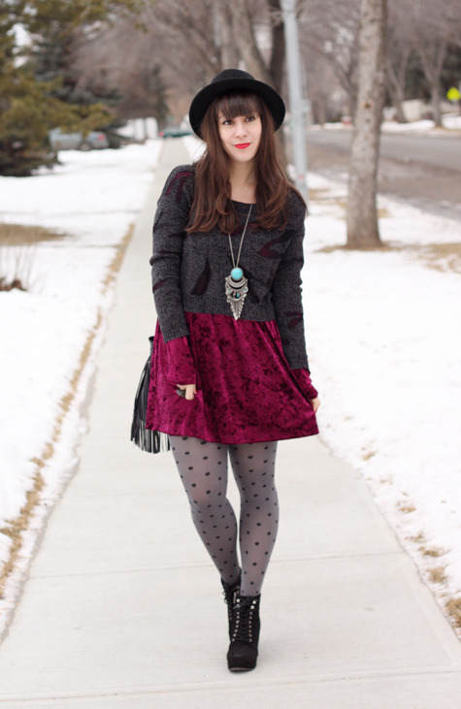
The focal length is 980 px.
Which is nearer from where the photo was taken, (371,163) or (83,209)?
(371,163)

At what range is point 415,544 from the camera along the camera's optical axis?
159 inches

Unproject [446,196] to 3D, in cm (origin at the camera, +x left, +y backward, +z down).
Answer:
(-449, -2031, -328)

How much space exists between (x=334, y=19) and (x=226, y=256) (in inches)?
1660

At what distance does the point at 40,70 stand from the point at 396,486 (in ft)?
155

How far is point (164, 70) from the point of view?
73188 millimetres

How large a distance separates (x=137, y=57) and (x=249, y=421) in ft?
147

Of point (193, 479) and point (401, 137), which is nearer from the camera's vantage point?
point (193, 479)

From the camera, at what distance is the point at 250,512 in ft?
10.2

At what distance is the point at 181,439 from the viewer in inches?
115

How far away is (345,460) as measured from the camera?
5242mm

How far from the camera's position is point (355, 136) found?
13188mm

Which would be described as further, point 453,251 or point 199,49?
point 199,49

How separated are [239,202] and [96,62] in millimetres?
44551

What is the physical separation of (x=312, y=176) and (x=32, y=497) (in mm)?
24856

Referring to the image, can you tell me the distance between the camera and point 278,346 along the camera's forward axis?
118 inches

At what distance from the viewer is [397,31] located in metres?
59.6

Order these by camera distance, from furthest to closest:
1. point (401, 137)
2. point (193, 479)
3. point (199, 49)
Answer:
point (401, 137)
point (199, 49)
point (193, 479)

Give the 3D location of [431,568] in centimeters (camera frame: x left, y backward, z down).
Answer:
(-77, -375, 82)

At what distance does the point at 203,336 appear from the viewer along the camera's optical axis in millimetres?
2918

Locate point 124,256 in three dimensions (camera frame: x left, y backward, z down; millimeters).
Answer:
(1498, -13859, -1388)

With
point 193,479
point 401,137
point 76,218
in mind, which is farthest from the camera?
point 401,137

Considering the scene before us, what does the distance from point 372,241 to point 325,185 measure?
12.0 metres
